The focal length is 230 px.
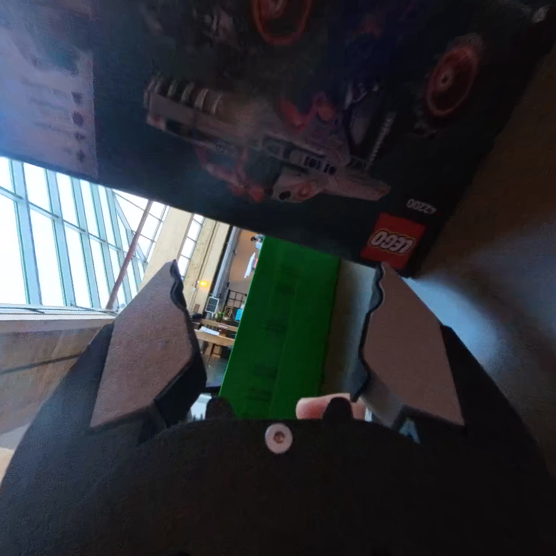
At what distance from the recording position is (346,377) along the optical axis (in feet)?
0.672

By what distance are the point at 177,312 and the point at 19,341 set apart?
13.256 ft

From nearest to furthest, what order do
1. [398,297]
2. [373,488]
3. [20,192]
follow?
[373,488]
[398,297]
[20,192]

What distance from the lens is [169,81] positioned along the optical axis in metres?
0.115

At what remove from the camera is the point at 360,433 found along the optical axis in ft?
0.166

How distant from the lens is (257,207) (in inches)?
5.44

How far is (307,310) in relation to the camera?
27.1cm

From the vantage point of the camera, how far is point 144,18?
0.106 metres

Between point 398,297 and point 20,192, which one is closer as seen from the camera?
point 398,297

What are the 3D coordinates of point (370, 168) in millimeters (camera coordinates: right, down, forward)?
(50, -59, 127)

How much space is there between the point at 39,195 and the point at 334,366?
6112mm

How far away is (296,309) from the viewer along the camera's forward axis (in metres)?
0.268

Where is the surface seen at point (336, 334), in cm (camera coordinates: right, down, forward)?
(6.4, 6.2, 25.4)

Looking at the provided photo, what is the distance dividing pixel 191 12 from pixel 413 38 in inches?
3.95

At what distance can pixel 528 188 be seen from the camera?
0.097m

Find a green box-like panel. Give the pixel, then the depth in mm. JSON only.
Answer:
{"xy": [283, 331], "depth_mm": 257}

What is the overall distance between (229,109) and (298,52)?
4.0 cm

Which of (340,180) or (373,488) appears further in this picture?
(340,180)
